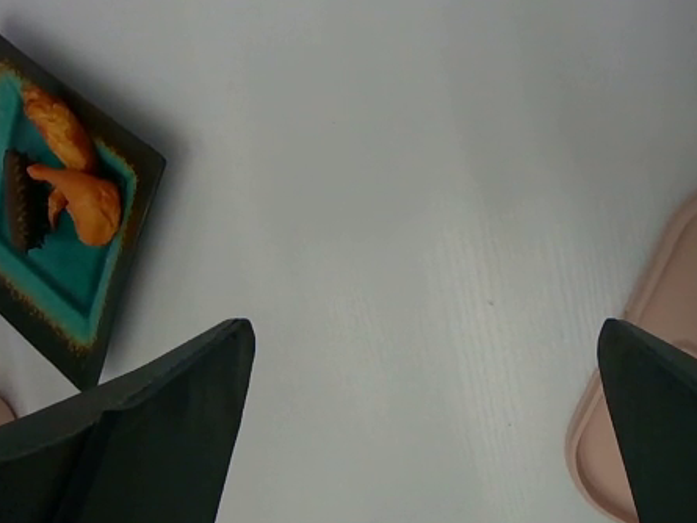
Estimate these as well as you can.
Grasp planning: width of the food at pixel (25,198)? Tell me briefly. Answer: I'd estimate 1.1 inches.
Before I go further, how long is the food at pixel (25,198)? Tell me briefly. Answer: About 2.7 inches, I think.
How far does the food at pixel (25,198) lie from the point of view of this shot? Tell me briefly. Answer: I'd say 17.1 inches.
